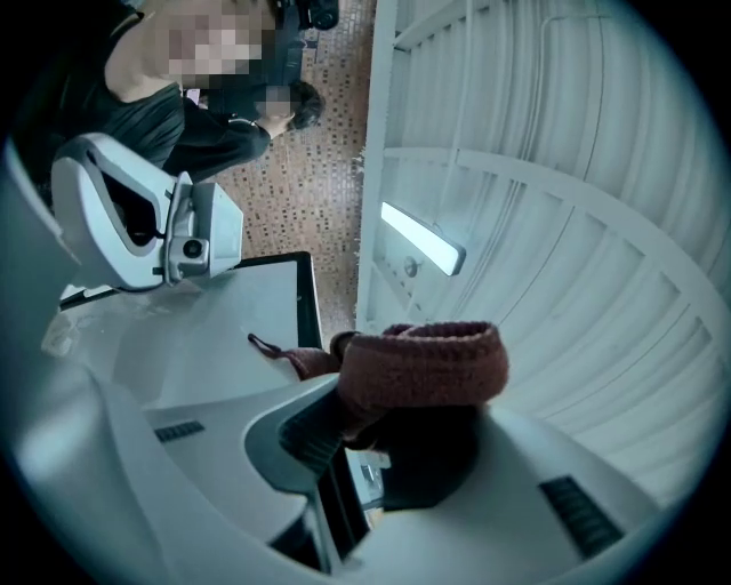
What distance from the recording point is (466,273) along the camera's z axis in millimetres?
1289

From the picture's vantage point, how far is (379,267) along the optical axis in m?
2.77

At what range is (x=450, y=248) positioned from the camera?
2.960 feet

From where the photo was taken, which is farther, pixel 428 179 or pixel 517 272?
pixel 428 179

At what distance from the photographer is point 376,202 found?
225.2cm

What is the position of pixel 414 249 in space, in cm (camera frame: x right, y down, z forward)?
(62.9, -47.5, 200.3)

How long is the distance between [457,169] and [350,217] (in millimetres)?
1509

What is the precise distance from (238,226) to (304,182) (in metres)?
2.12

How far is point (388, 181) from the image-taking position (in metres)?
2.09

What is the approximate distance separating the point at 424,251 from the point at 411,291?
1.13 metres

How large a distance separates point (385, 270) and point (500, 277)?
1822mm

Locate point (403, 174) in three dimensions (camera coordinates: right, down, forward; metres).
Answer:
(0.512, -1.402, 1.848)

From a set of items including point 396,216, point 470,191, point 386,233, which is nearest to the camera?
point 470,191

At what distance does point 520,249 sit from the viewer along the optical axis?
2.686ft

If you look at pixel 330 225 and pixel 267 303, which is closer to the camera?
pixel 267 303

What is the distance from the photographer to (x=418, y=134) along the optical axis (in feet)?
4.63

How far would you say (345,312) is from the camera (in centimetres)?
358.8

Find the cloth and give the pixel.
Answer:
[424,361]
